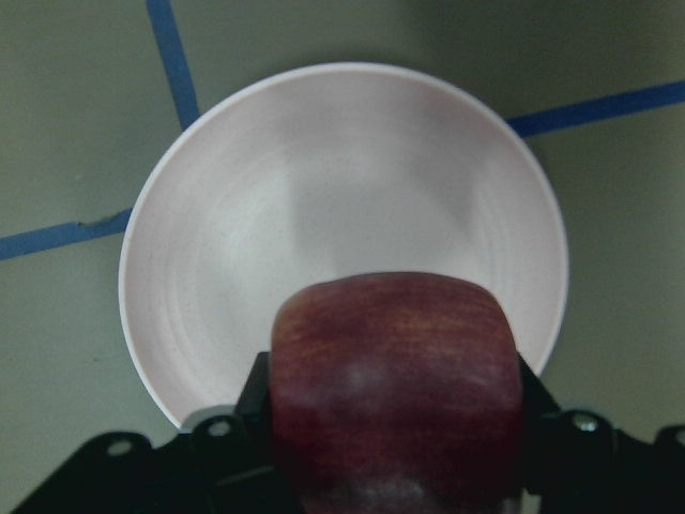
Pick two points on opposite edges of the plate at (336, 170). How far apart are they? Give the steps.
Actual size ~ 18.2 cm
Opposite edges: (120, 264), (554, 199)
Size in the image = sqrt((554 - 120)**2 + (264 - 199)**2) = 439 px
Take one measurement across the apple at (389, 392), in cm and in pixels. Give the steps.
Actual size ~ 6.1 cm
Opposite edges: (270, 392), (521, 392)
Size in the image = 521 - 270 = 251 px
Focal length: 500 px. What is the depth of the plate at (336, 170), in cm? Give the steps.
Distance = focal length * actual size / size in the image = 500 * 18.2 / 439 = 20.7 cm
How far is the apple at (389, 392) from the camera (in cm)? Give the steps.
Distance = focal length * actual size / size in the image = 500 * 6.1 / 251 = 12.2 cm
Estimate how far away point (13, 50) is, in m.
0.20
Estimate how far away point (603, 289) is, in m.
0.26
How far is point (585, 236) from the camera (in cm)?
24.7
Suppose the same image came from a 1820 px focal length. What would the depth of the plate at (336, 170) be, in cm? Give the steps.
Distance = focal length * actual size / size in the image = 1820 * 18.2 / 439 = 75.5 cm
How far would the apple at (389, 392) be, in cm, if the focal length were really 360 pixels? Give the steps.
Distance = focal length * actual size / size in the image = 360 * 6.1 / 251 = 8.7 cm
